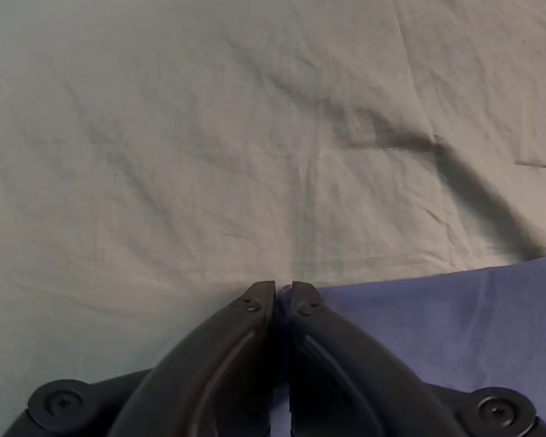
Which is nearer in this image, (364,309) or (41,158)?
(364,309)

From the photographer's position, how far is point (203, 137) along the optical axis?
0.131 m

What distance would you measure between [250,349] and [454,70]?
0.485 feet

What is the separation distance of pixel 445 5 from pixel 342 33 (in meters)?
0.071

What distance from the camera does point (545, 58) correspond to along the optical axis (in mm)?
110

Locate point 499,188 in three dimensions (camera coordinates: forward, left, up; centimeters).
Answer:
(10.6, -9.5, 0.8)

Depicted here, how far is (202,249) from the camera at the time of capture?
4.80 inches

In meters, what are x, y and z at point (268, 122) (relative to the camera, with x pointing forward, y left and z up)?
(0.128, 0.002, 0.042)

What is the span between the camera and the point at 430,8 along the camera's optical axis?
0.417 ft

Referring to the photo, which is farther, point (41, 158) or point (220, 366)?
point (41, 158)

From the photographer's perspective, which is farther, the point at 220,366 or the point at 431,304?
the point at 431,304

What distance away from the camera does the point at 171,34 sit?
150 millimetres

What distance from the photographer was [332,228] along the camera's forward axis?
11.5 cm

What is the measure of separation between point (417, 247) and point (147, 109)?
0.459 ft

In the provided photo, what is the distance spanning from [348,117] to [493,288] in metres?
0.099

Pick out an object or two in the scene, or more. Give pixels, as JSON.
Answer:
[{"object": "shirt", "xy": [504, 352]}]

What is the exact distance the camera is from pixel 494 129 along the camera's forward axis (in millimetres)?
110

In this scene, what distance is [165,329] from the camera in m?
0.118
